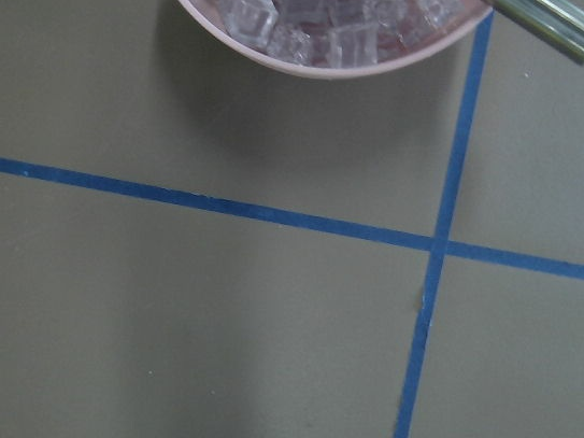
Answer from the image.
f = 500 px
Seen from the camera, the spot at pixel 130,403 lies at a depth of 34.7 cm.
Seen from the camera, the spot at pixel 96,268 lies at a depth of 34.2 cm.
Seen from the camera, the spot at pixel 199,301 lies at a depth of 34.4 cm.
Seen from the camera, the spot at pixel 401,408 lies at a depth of 35.0 cm.
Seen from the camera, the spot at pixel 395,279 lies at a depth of 34.5 cm.
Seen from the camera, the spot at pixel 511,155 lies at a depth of 34.3 cm.
